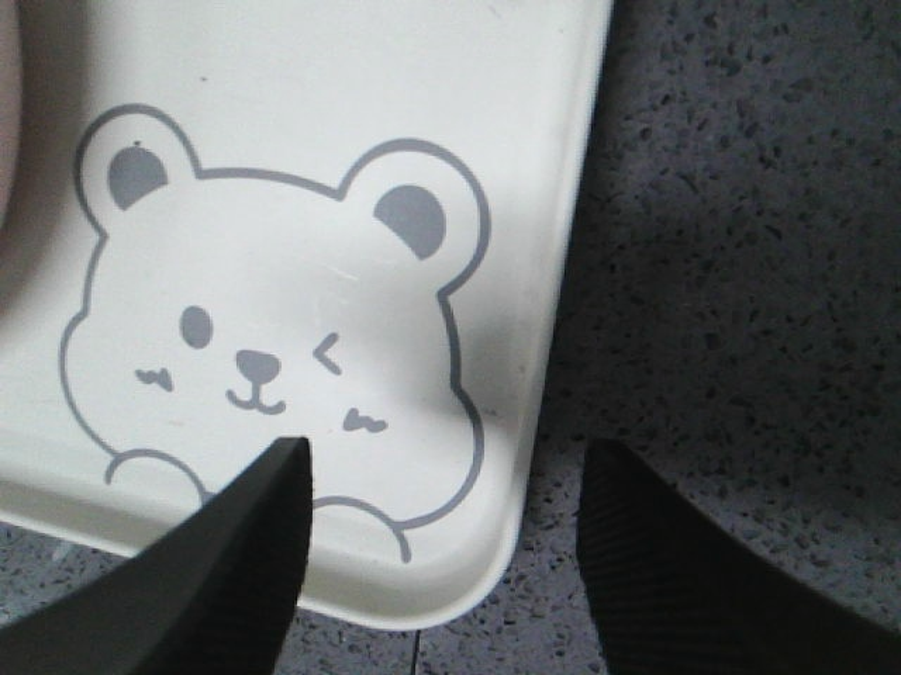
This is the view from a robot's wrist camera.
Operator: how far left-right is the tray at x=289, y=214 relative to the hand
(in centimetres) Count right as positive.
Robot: -3.7
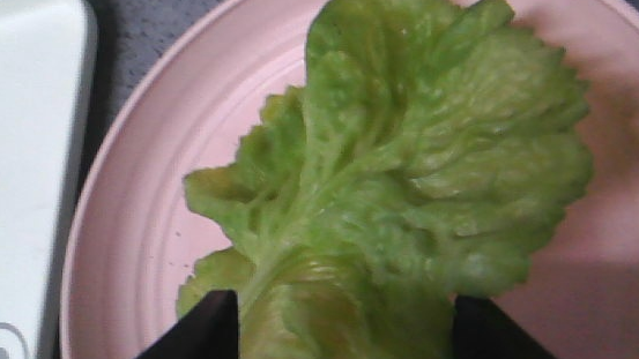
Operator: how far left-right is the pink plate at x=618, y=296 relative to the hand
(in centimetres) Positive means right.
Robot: 7.0
